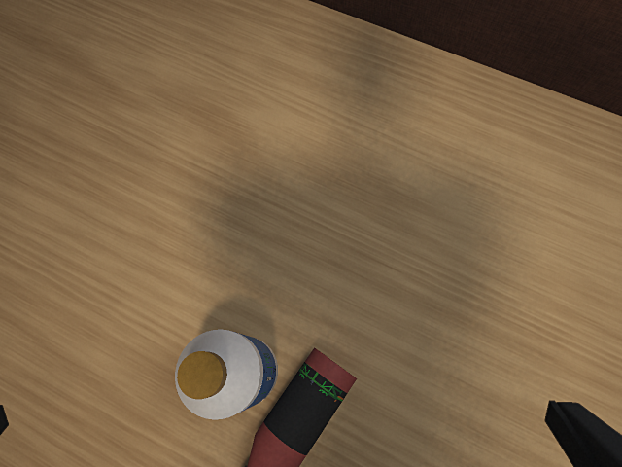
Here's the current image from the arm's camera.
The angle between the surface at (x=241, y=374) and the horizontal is 57°.
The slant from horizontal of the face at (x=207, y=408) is 57°.
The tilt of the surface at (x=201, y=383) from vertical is 90°.
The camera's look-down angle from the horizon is 74°.
